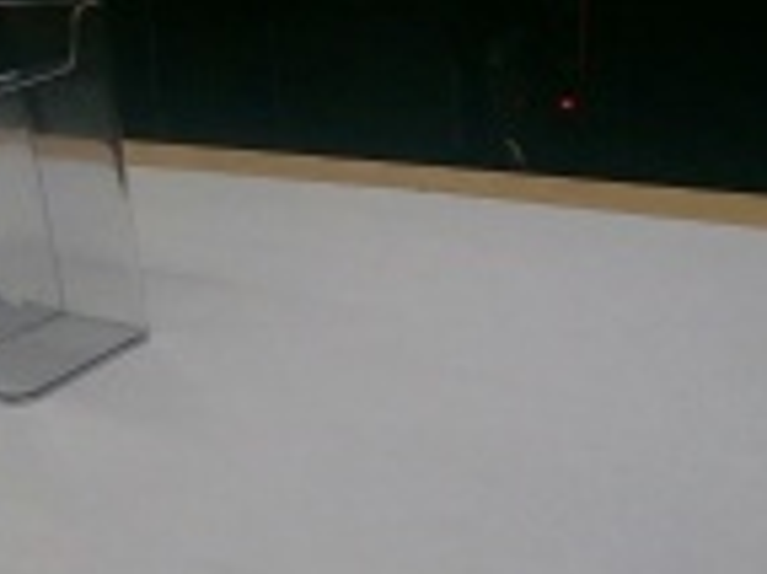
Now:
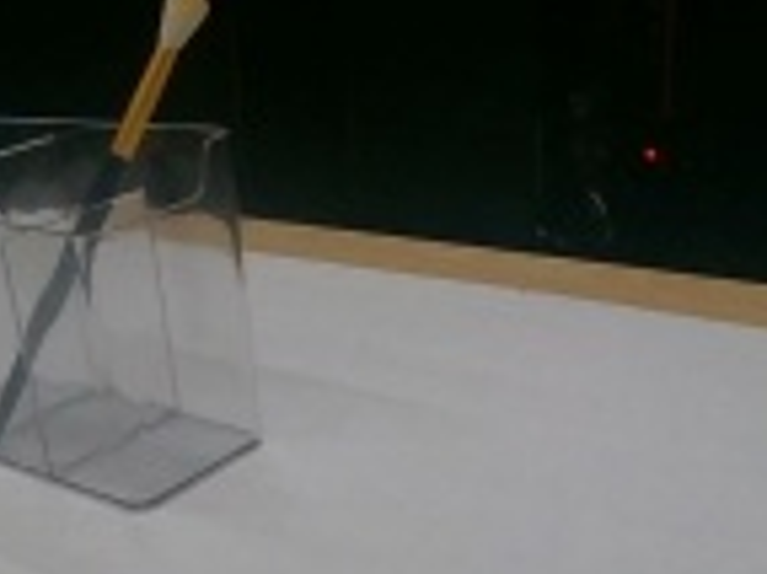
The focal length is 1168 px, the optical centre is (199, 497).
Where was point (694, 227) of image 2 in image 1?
[611, 173]
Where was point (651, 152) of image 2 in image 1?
[567, 102]
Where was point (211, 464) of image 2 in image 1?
[96, 356]
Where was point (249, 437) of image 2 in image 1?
[136, 331]
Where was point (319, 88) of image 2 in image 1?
[234, 32]
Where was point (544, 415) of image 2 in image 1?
[441, 303]
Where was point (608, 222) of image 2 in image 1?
[527, 169]
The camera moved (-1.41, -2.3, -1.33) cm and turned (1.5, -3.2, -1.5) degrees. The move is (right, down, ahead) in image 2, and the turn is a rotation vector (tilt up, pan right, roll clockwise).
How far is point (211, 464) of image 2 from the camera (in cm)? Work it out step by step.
In image 1: (96, 356)
Lens distortion: small
Corrected for the turn = (96, 356) rotated by (-1.5, 3.2, 1.5) degrees = (165, 386)
Disparity in y = 386 - 464 = -78 px
Pixels from centre = 386 - 497 = -111 px
Depth = (focal length * move down - pixels from centre * move ahead) / disparity = (1168 * (-2.3) - (-111) * (-1.33)) / (-78) = (-2686.4 - 147.63) / (-78) = -2834.03 / (-78) = 36.3 cm
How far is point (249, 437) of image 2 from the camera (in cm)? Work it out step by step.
In image 1: (136, 331)
Lens distortion: small
Corrected for the turn = (136, 331) rotated by (-1.5, 3.2, 1.5) degrees = (205, 362)
Disparity in y = 362 - 437 = -75 px
Pixels from centre = 362 - 497 = -135 px
Depth = (focal length * move down - pixels from centre * move ahead) / disparity = (1168 * (-2.3) - (-135) * (-1.33)) / (-75) = (-2686.4 - 179.55) / (-75) = -2865.95 / (-75) = 38.2 cm
